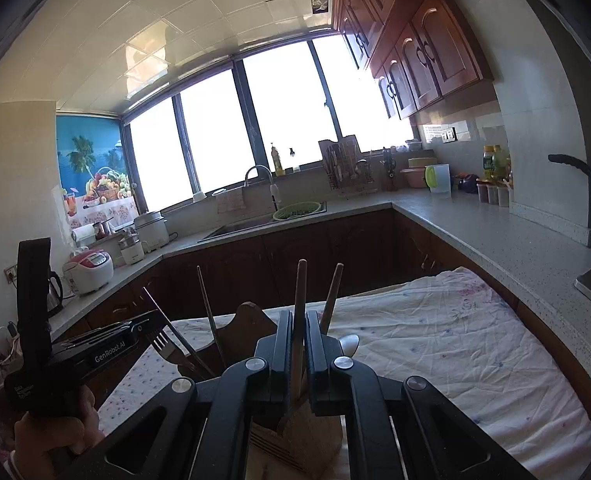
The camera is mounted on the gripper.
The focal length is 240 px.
Prompt: Camera distance of the spot at 416,243?
(a) 1.90 metres (b) 0.88 metres (c) 1.30 metres
Response: b

Prompt: How far away from the viewer does the spot at 283,82 sit?
(a) 1.04 metres (b) 1.70 metres
Response: b

Prompt: Guess how far the spot at 307,93 is from the lens.
(a) 6.00 metres (b) 3.21 metres (c) 1.71 metres (d) 11.23 metres
Response: c

Prompt: How far back from the lens is the spot at 432,127?
(a) 0.14 metres (b) 0.65 metres (c) 1.41 metres (d) 0.30 metres
Response: c

Prompt: How far off is the spot at 192,79 from whoever took this picture?
(a) 0.86 metres (b) 0.44 metres (c) 1.70 metres (d) 0.22 metres
Response: c

Prompt: Which is farther away in this picture, the spot at 448,148 or the spot at 307,69?
(a) the spot at 307,69 (b) the spot at 448,148
Response: a

